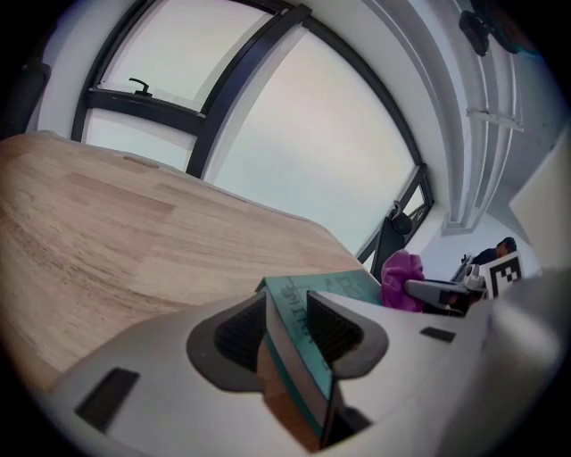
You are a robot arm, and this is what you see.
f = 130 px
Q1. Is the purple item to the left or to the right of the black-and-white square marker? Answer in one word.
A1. Left

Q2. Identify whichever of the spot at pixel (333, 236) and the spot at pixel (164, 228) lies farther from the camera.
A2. Of the spot at pixel (333, 236) and the spot at pixel (164, 228), the more remote from the camera is the spot at pixel (333, 236).

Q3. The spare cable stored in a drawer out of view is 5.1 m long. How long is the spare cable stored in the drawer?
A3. 5.1 m long

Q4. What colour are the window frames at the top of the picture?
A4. The window frames are black.

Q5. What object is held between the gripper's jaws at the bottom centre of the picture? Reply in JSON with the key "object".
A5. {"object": "book"}

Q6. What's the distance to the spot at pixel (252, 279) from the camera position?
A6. From the lens, the spot at pixel (252, 279) is about 0.159 metres away.

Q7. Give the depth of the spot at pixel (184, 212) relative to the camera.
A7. In camera coordinates, the spot at pixel (184, 212) has a depth of 0.189 metres.

